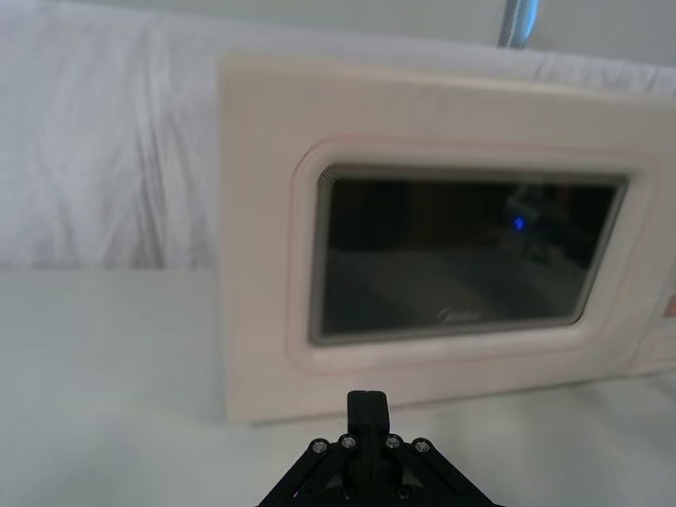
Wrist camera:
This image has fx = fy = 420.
distance from the spot at [322, 247] to the spot at [170, 352]? Give it in inches. Reply in plain English.
=> Straight-line distance, the spot at [322, 247] to the spot at [170, 352]: 8.5 in.
What's the range from the camera to the spot at [170, 352]? Give it in inches. Answer in a sentence.
=> Judging by eye, the spot at [170, 352] is 15.1 in from the camera.
Looking at this photo, is the spot at [566, 292] or the spot at [322, 247] farther from where the picture was taken? Answer in a sentence.
=> For the spot at [566, 292] versus the spot at [322, 247], the deeper object is the spot at [566, 292].
How far away does the spot at [476, 124] sit from the point where this was shot? Give it in inches. Use a full sentence.
=> The distance between the camera and the spot at [476, 124] comes out to 9.5 in.
please estimate depth for the spot at [474, 19]
Give it in inches. Answer in a sentence.
=> The distance from the camera to the spot at [474, 19] is 31.3 in.
Is it the case that the spot at [53, 135] is closer to the camera than the spot at [26, 400]? Reply YES or NO.
=> NO
